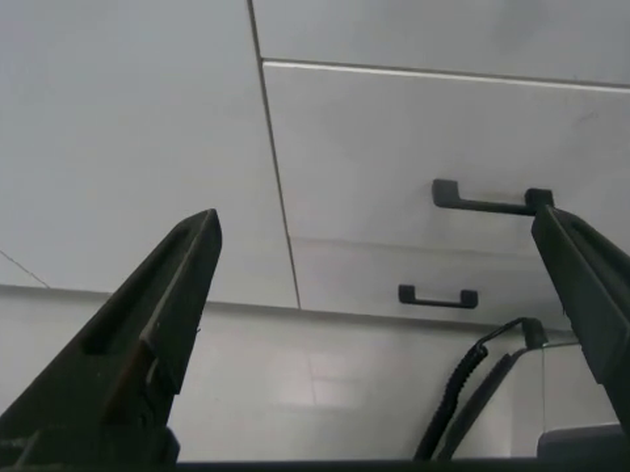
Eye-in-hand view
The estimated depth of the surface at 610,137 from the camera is 30 centimeters.
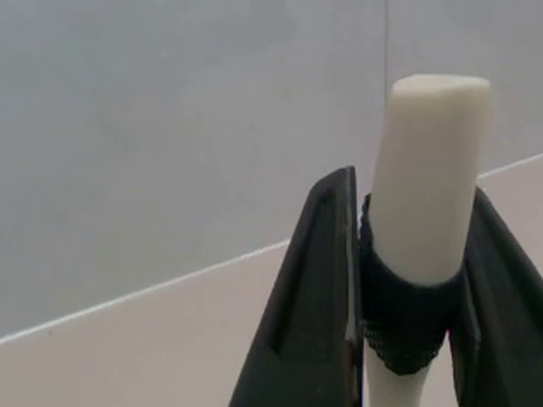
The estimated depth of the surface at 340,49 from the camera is 56 centimeters.
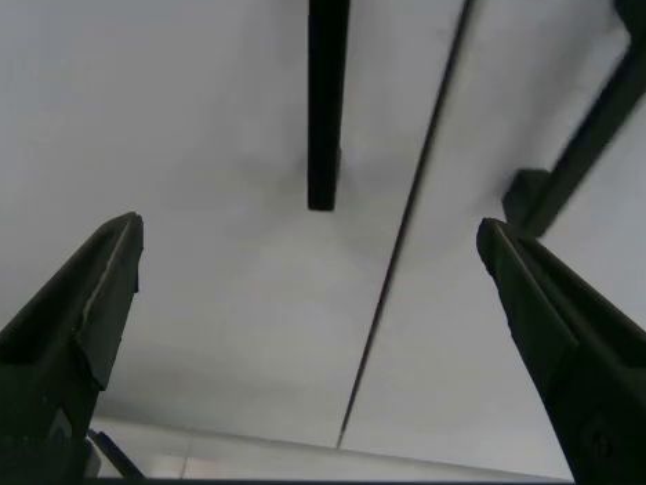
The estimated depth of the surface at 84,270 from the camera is 9 centimeters.
